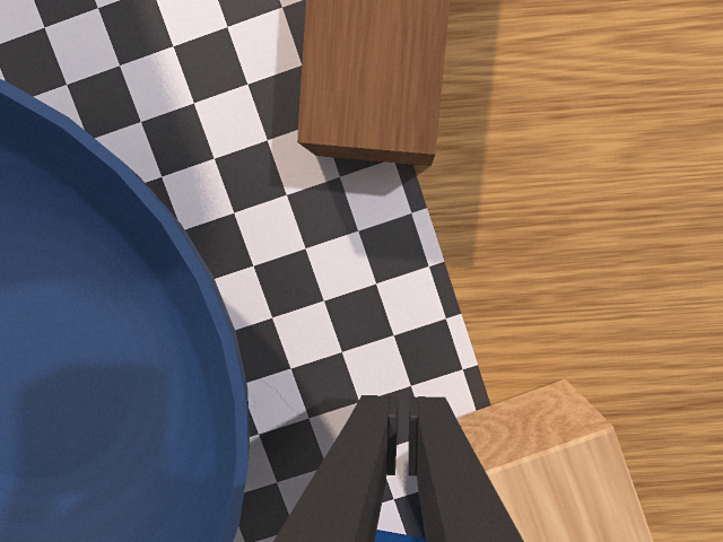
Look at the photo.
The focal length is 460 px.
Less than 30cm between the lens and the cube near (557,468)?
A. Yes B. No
A.
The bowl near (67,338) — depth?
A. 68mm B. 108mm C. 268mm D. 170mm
D.
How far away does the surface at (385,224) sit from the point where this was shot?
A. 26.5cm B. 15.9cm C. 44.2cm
B.
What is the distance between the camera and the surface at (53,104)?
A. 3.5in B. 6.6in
B.
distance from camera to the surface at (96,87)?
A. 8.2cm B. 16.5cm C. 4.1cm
B.
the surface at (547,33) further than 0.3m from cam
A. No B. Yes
A.
